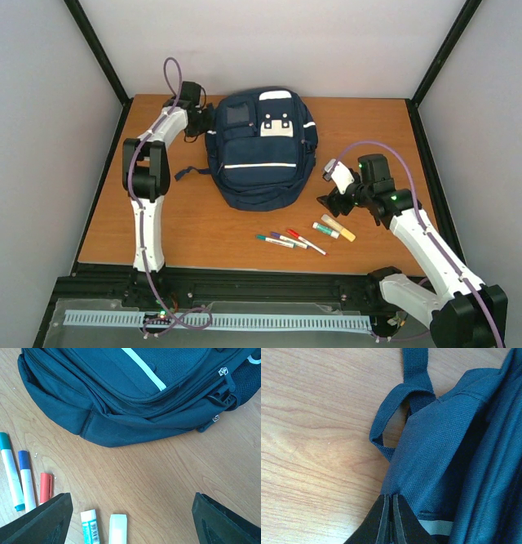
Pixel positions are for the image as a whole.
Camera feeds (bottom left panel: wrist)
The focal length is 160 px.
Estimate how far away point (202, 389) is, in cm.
23.5
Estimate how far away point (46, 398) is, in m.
0.214
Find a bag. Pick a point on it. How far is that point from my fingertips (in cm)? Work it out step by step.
Where the fingertips would meet: pixel (132, 502), depth ≈ 9.5 cm
Bag: pixel (122, 393), depth ≈ 21.1 cm
Forward = object depth - fingertip depth = 21.1 - 9.5 = 11.6 cm
Right of the fingertips ≈ -1.2 cm
Down from the fingertips ≈ -10.3 cm
Distance = √(forward² + right² + down²) = √(11.6² + (-1.2)² + (-10.3)²) = 15.6 cm
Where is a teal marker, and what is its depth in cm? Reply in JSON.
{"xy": [10, 470], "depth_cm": 22.8}
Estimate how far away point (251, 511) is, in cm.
24.9
